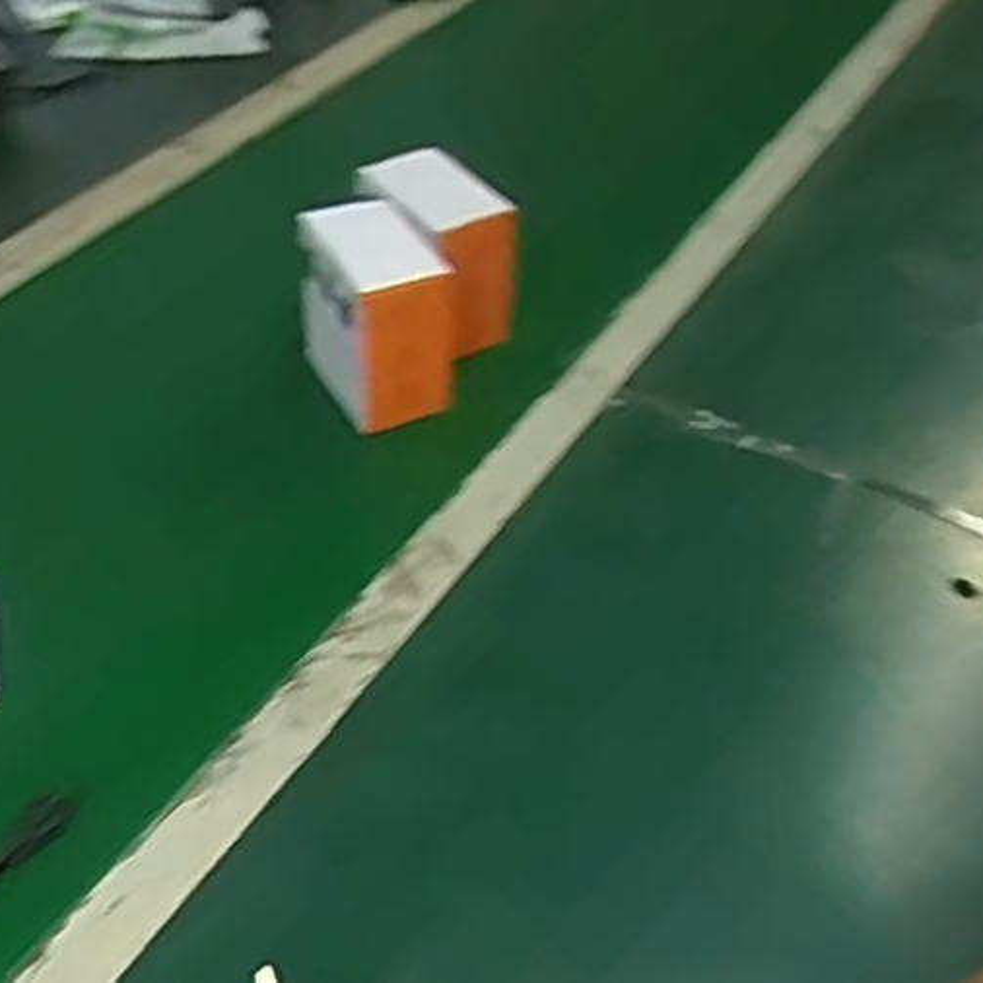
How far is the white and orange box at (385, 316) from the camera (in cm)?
80.5
